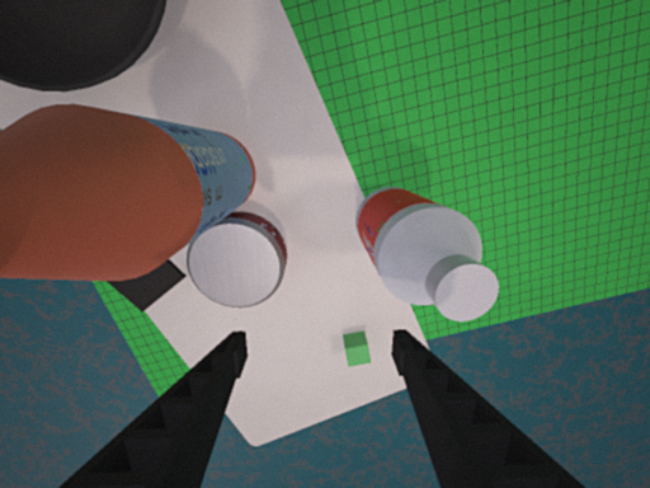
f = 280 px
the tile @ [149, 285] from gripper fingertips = 8.9 in
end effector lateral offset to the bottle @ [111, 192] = 2.6 in left
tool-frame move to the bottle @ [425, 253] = 2.2 in right; 1.4 in up; 1.1 in forward
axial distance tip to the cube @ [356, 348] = 5.1 in
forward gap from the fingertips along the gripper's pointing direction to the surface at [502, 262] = 6.1 in
